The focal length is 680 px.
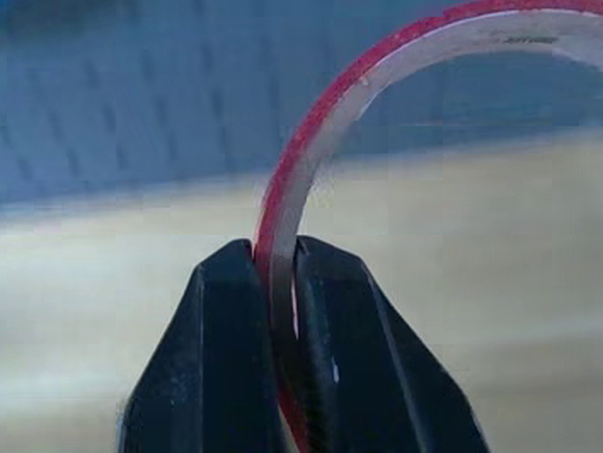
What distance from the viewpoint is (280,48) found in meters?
0.274

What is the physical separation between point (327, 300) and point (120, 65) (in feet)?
0.724

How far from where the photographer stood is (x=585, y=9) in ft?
0.321

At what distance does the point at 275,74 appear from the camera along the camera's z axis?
28.4cm

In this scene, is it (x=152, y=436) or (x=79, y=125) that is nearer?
(x=152, y=436)

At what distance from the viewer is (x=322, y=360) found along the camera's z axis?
72 mm

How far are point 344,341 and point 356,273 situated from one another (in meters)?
0.013

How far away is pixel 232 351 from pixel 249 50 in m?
0.220

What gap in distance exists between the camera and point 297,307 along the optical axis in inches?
3.35

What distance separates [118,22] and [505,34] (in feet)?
0.629

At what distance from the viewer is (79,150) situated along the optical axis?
30.7 centimetres

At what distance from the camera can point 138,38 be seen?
0.854 ft

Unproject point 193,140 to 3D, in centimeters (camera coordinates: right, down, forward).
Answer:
(-5.1, -4.0, 30.8)

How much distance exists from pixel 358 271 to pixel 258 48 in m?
0.205

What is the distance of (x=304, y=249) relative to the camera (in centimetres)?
8.9

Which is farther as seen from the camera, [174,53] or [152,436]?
[174,53]

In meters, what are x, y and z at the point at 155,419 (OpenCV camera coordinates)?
(-0.014, 0.019, 0.064)

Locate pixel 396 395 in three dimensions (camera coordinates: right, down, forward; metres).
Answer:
(0.009, 0.017, 0.069)

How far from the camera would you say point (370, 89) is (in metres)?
0.096
